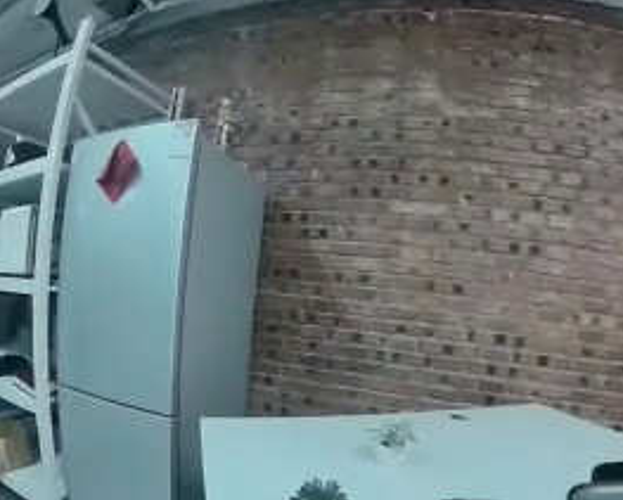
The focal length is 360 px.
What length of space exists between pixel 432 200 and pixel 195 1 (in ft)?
5.000

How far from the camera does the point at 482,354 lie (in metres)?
1.176

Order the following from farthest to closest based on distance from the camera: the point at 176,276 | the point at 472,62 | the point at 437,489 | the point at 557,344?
the point at 472,62, the point at 557,344, the point at 176,276, the point at 437,489

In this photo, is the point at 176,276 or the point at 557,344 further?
the point at 557,344

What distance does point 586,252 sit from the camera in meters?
1.114

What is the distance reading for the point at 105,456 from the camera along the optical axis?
2.977 feet

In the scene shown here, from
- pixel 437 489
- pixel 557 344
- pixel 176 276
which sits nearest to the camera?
pixel 437 489

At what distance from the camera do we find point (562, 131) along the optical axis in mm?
1190

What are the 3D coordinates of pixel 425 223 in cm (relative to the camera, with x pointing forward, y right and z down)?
(129.9, 41.5, -10.2)

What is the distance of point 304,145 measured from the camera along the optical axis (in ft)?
4.852

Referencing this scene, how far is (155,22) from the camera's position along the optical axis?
1795mm

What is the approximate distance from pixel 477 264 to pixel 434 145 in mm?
469

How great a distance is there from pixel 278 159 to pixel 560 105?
44.31 inches

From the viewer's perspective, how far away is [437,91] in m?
1.348

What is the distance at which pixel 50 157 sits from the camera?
1047 millimetres

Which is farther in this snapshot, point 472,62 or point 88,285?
point 472,62

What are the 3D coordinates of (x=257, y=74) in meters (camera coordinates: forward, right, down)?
(1.593, -0.241, -0.802)

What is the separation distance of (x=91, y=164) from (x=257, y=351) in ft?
3.038

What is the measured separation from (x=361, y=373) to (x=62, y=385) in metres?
1.068

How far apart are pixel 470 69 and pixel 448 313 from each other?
3.136 ft

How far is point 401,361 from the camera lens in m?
1.257

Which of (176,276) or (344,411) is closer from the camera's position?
(176,276)

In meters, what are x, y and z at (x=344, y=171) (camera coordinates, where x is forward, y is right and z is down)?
(1.414, 0.129, -0.307)
